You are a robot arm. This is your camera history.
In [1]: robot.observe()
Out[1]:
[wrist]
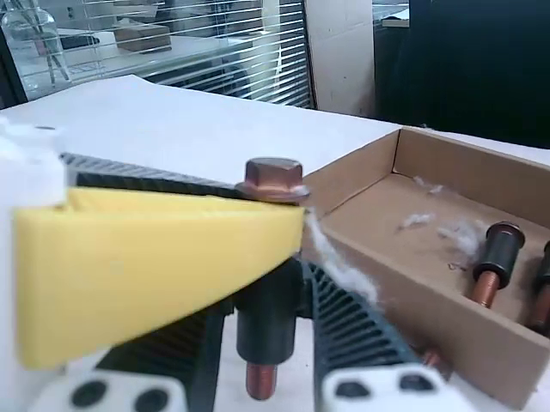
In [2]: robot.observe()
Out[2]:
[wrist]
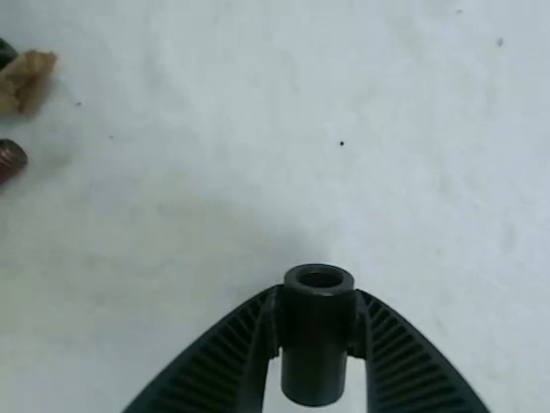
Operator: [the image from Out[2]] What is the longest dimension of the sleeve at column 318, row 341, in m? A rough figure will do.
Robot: 0.04 metres
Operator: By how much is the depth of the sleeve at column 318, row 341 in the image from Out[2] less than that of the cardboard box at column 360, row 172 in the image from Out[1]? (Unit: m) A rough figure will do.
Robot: 0.20 metres
